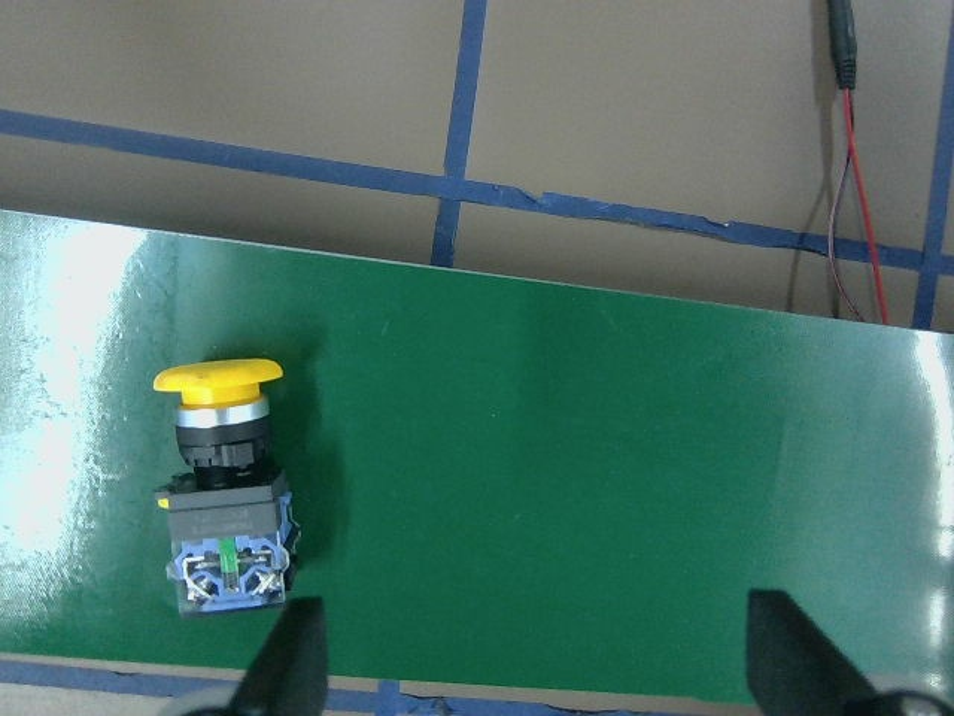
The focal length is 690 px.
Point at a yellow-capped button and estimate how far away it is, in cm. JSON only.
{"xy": [216, 384], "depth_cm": 22.3}
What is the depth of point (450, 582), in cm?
25.4
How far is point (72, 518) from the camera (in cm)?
24.0
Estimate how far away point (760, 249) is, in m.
0.332
